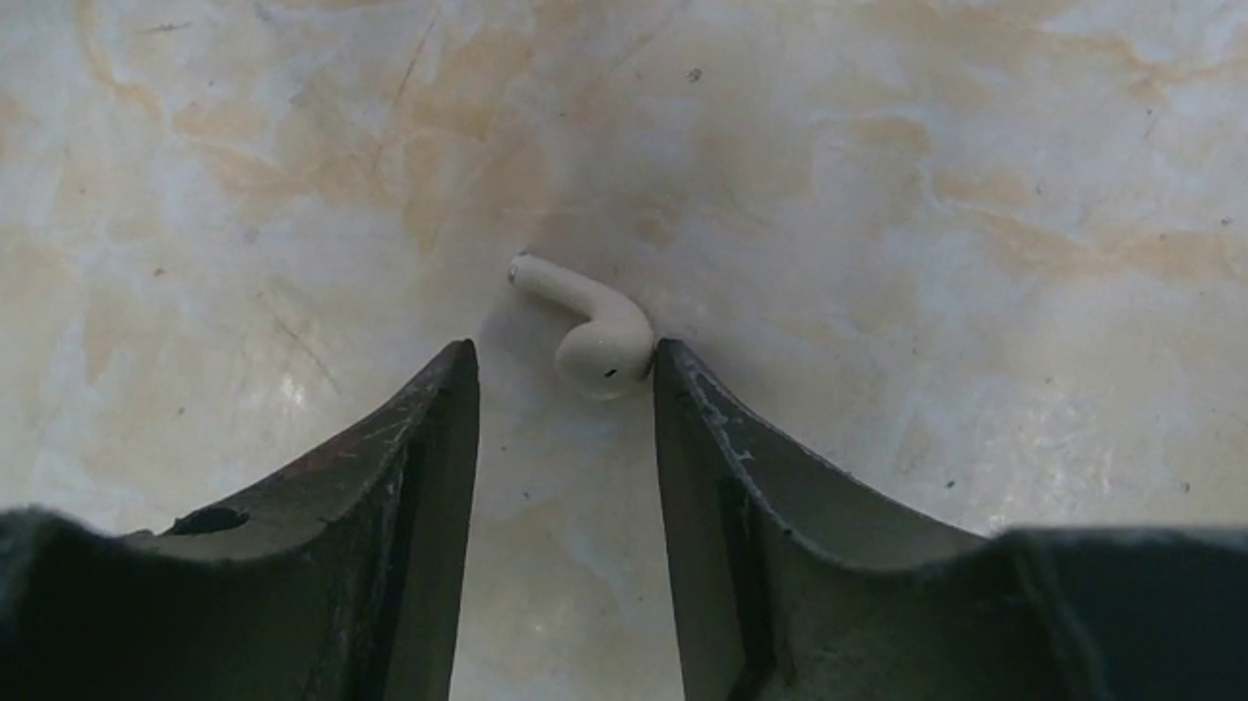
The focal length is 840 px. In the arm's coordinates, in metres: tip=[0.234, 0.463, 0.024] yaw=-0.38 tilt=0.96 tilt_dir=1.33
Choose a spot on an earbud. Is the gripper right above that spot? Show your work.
Earbud: pixel (603, 355)
Going straight down, the gripper lands at: (574, 357)
Error right in the image ≈ 0.006 m
Error up in the image ≈ 0.000 m
Image right, in the arm's axes = (cos(yaw), sin(yaw)) = (cos(-0.38), sin(-0.38)) = (0.929, -0.371)
Image up, in the arm's axes = (-sin(yaw), cos(yaw)) = (0.371, 0.929)
Move = error right * image right + error up * image up = 0.006 * (0.929, -0.371) + 0.000 * (0.371, 0.929) = (0.006, -0.002) m
Target = tip + move = (0.234, 0.463) + (0.006, -0.002) = (0.240, 0.461) m
Length of the move = sqrt(0.006^2 + (-0.002)^2) = 0.006 m
Lined up (within 0.02 m)? 0.006 < 0.02, so yes
